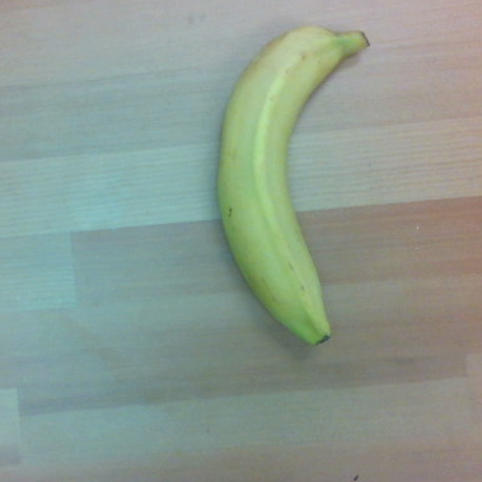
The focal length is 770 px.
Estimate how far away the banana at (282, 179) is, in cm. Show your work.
Physical span ≈ 14.6 cm
Endpoints: (266, 307), (303, 27)
Span in pixels = √((303 - 266)² + (307 - 27)²) = 282 px
Distance from the camera = focal length · physical span / span in pixels = 770 · 14.6 / 282 = 39.9 cm
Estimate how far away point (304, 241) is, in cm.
39.6
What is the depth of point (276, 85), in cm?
39.2
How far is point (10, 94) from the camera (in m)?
0.425
